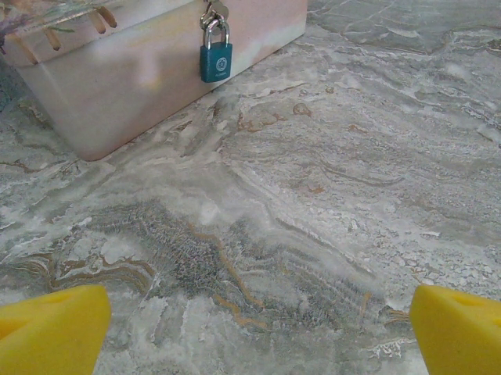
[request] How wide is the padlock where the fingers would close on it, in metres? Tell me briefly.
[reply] The padlock is approximately 0.024 meters in width.
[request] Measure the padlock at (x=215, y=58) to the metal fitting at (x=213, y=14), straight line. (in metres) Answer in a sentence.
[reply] Measured point to point, the padlock and the metal fitting are 0.029 meters apart.
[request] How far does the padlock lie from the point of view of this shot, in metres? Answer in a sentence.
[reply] From the viewpoint of this photo, the padlock is 0.224 meters away.
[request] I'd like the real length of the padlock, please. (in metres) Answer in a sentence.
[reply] The actual length of the padlock is close to 0.043 meters.
